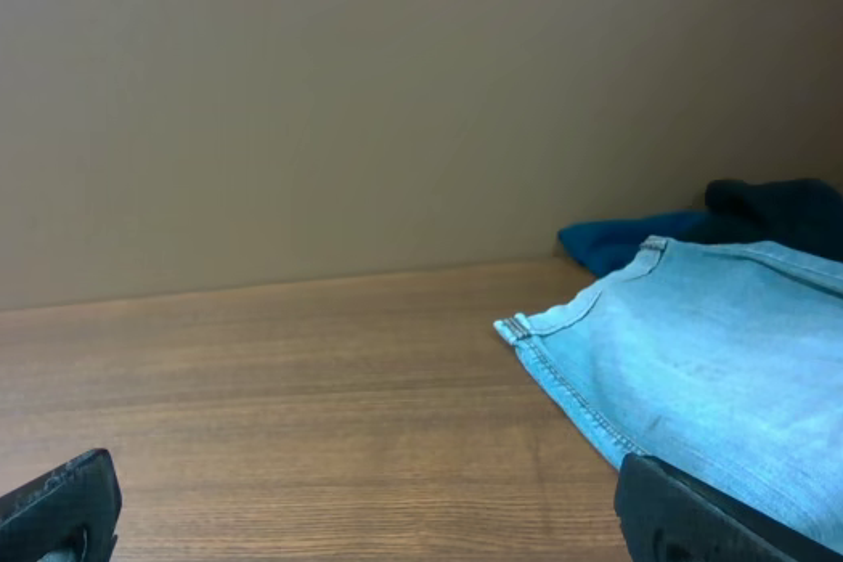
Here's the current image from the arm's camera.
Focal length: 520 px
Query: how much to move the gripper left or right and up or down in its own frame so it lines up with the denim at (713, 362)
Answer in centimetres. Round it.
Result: It's 22 cm right and 12 cm down.
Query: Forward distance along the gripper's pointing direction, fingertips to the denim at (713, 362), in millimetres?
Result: The denim at (713, 362): 226 mm.
